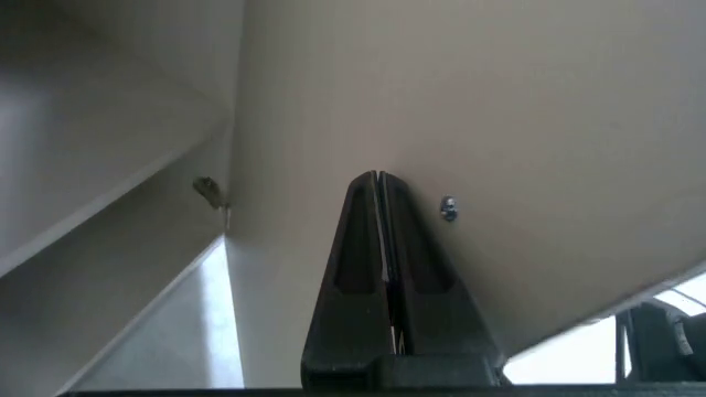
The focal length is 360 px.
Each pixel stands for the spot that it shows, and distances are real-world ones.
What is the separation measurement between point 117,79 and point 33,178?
6.27 inches

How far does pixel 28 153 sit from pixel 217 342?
43.8 centimetres

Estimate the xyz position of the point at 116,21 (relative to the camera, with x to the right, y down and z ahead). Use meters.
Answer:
(-0.284, -0.221, 0.431)

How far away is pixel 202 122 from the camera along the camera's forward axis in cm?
43.3

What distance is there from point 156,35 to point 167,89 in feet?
0.204

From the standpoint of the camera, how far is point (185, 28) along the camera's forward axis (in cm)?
40.4

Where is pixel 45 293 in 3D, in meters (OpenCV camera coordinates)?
(-0.420, 0.124, 0.490)

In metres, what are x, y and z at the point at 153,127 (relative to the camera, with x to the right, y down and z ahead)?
(-0.223, -0.087, 0.404)

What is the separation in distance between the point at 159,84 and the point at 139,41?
57 millimetres

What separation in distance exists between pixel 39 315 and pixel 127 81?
334 mm

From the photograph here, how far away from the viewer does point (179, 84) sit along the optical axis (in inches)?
17.81

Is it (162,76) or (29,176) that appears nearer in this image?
(29,176)

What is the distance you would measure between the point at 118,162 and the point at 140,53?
17.4 cm

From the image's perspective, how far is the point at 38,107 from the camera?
14.46 inches

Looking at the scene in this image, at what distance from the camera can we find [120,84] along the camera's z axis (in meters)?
0.423

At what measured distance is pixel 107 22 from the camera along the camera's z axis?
1.431 ft

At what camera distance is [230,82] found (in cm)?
42.5

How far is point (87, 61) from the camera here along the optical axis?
16.76 inches

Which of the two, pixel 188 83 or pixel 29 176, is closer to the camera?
pixel 29 176

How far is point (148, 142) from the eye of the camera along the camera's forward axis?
390 millimetres
